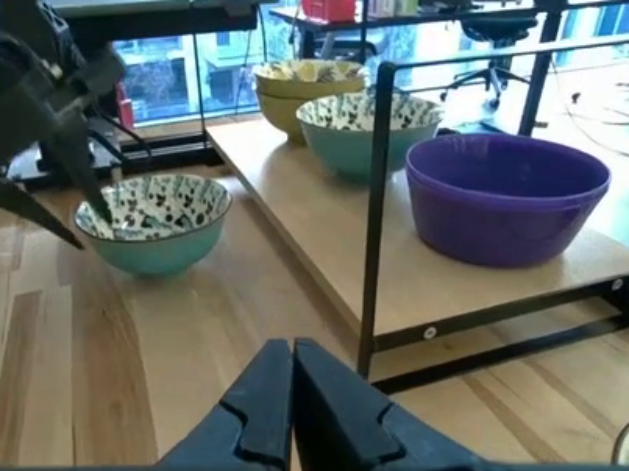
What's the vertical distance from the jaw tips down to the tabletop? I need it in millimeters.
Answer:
144mm
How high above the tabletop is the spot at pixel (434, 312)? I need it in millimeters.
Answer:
43mm
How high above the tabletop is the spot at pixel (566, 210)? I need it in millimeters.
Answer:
87mm
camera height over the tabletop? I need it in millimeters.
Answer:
219mm
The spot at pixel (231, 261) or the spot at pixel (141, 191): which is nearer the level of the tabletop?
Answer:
the spot at pixel (231, 261)
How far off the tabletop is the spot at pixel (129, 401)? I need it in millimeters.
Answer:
0mm
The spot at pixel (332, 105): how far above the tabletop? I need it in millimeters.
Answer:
91mm
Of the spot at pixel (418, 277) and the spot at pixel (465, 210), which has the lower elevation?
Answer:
the spot at pixel (418, 277)
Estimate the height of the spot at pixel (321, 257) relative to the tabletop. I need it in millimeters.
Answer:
43mm
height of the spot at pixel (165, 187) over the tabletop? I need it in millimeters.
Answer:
49mm
